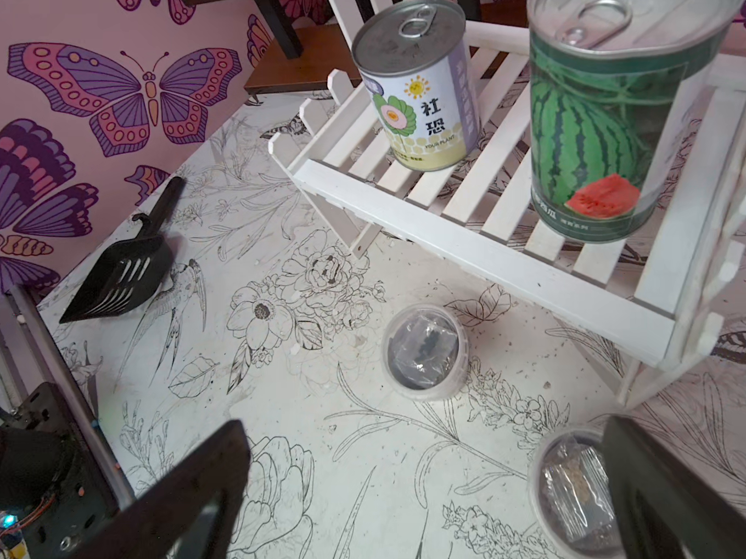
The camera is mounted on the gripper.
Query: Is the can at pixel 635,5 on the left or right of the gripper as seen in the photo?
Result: right
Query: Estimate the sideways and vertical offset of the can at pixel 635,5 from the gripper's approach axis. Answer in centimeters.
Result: right by 7.8 centimeters, then up by 9.7 centimeters
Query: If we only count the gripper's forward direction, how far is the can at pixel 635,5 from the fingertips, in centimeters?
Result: 10.0 centimeters
